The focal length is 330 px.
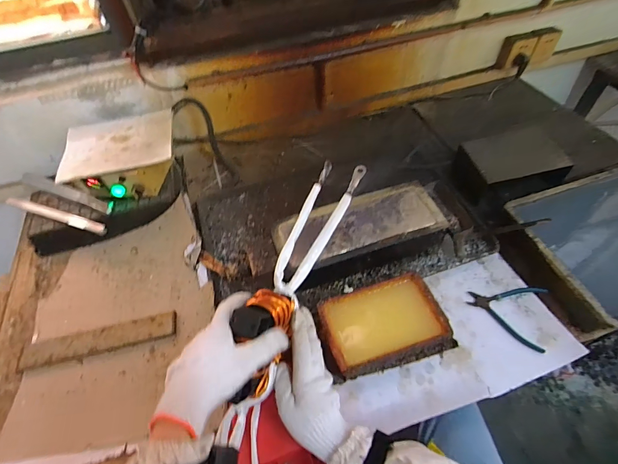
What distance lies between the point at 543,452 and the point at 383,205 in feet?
4.54

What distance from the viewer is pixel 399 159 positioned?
0.89 m

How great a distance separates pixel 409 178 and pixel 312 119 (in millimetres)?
409

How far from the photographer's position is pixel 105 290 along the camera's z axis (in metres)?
0.76

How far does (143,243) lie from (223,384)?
1.990ft

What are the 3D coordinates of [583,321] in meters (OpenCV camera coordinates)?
(0.507, 0.165, 0.603)

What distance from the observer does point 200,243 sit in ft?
2.40

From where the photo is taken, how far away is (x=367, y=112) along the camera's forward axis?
1090 mm

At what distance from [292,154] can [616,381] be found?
5.415 feet

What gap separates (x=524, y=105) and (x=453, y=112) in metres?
0.21

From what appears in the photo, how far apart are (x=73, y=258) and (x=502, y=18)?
1350 millimetres

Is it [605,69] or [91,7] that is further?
[605,69]

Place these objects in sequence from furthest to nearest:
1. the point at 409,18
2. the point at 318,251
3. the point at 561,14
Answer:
the point at 561,14 → the point at 409,18 → the point at 318,251

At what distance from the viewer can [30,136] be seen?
0.88 m

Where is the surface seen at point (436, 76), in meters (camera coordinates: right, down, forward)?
(0.406, -0.494, 1.064)

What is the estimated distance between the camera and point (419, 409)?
534 millimetres

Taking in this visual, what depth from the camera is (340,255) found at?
0.64m

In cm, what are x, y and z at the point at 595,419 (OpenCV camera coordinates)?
(114.1, 74.3, 128.7)

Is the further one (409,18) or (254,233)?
(409,18)

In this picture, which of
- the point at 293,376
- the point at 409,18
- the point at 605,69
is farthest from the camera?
the point at 605,69

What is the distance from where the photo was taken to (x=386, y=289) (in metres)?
0.60

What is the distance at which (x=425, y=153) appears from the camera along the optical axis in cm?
86.7
